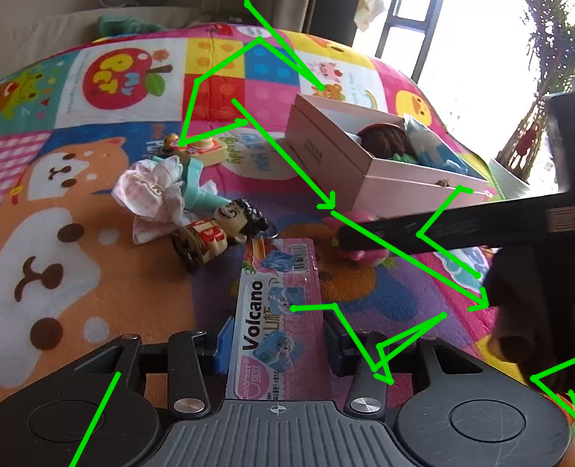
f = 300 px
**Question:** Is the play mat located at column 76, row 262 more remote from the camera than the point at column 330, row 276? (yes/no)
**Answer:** No.

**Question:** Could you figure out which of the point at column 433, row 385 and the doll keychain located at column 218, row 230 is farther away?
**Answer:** The doll keychain located at column 218, row 230.

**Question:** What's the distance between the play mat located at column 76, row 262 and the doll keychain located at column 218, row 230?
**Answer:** 0.104 metres.

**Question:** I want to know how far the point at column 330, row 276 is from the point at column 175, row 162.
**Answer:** 0.146 metres.

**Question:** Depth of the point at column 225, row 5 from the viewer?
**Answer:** 1.022 metres.

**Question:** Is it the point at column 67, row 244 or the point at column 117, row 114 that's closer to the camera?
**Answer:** The point at column 67, row 244.

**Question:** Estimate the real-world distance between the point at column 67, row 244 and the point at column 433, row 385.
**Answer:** 0.228 metres.

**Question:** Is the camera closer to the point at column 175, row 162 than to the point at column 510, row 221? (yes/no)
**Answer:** No.

